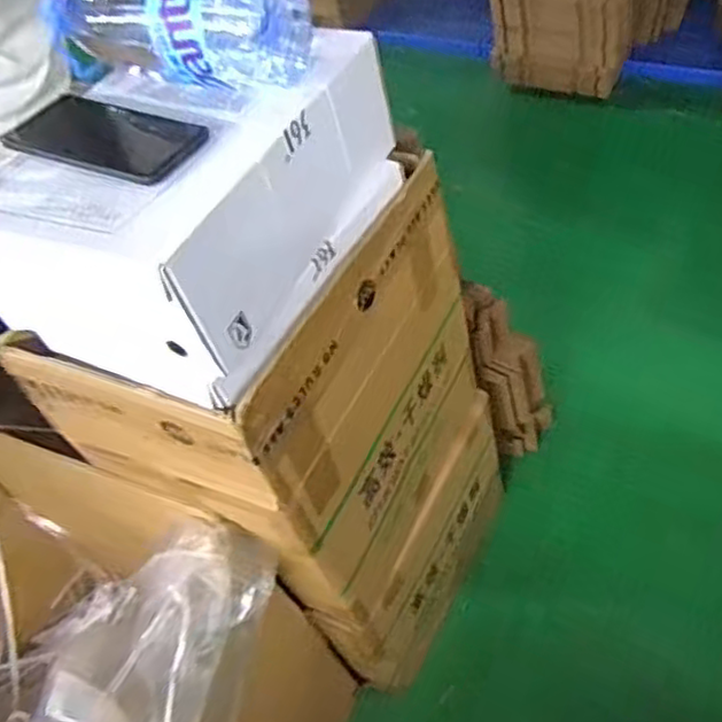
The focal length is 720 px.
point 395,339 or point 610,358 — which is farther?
point 610,358

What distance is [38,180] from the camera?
0.630 meters

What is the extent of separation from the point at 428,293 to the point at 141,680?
0.489 m

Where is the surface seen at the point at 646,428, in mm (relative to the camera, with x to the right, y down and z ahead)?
(1036, 241, 2413)

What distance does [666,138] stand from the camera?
2.179 metres

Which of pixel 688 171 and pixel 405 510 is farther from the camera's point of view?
pixel 688 171

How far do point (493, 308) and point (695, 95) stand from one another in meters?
1.567

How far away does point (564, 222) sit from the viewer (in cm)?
245.6

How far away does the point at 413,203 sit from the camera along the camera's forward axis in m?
0.783

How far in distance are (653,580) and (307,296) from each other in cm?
206.3

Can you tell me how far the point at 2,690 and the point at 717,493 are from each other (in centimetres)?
197.2

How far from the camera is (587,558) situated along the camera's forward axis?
2501mm

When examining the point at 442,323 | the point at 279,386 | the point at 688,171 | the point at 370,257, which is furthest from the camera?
the point at 688,171

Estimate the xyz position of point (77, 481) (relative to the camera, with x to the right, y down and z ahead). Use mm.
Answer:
(-409, 180, 1212)

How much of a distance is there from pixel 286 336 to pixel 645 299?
2046 mm

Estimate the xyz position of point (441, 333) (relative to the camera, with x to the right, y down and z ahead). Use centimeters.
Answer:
(11.5, -3.8, 93.3)

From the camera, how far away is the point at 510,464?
138.2 centimetres

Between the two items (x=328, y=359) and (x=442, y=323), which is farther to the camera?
(x=442, y=323)

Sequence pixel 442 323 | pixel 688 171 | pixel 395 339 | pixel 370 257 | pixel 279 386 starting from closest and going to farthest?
pixel 279 386 → pixel 370 257 → pixel 395 339 → pixel 442 323 → pixel 688 171

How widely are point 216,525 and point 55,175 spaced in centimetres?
36.2

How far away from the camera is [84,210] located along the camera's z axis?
1.975ft

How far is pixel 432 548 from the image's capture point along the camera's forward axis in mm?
1101

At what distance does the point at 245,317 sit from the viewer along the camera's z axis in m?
0.615
